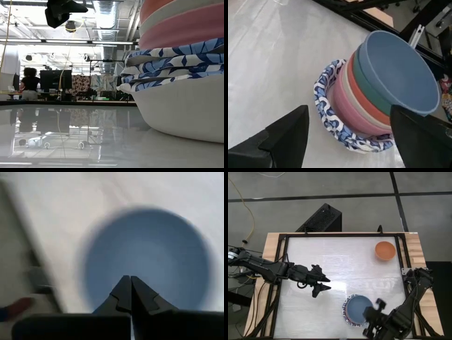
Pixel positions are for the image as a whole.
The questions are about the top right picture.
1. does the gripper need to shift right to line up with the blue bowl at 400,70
Yes
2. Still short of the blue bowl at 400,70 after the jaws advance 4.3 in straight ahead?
Yes
